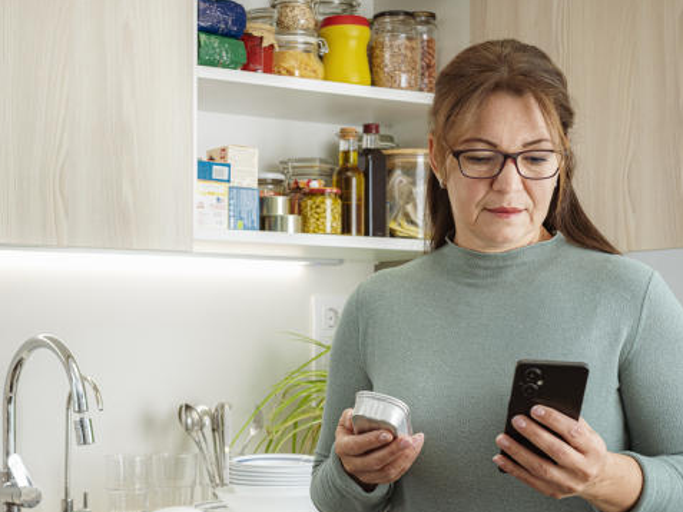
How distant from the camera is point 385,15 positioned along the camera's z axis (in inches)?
113

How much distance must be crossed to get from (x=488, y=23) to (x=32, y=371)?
1.27m

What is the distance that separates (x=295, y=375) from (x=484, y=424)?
1288 mm

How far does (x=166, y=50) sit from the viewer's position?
2.38m

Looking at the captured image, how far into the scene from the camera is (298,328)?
288 centimetres

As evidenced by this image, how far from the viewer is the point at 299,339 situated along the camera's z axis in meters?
2.87

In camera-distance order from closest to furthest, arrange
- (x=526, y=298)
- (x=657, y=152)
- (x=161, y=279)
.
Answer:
(x=526, y=298) < (x=657, y=152) < (x=161, y=279)

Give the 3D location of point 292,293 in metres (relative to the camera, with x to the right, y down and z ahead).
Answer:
(-0.12, 0.09, 2.88)

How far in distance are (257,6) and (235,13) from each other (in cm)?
26

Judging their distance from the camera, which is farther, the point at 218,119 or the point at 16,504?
the point at 218,119

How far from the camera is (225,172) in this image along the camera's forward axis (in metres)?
2.57

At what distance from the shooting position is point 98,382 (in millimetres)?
2555

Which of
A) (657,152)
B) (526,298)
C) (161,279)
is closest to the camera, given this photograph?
(526,298)

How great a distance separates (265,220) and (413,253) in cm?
39

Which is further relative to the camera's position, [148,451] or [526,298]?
[148,451]

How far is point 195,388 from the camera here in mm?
2702

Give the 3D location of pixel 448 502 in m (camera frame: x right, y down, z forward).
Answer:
(0.13, 0.31, 1.49)

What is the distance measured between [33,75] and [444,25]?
113 centimetres

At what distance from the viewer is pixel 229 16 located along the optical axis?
2641mm

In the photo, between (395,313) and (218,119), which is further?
(218,119)

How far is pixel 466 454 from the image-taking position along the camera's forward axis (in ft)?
4.91

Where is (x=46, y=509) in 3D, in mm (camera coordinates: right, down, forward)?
(-618, 533, 2457)

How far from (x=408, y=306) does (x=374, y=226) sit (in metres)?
1.17
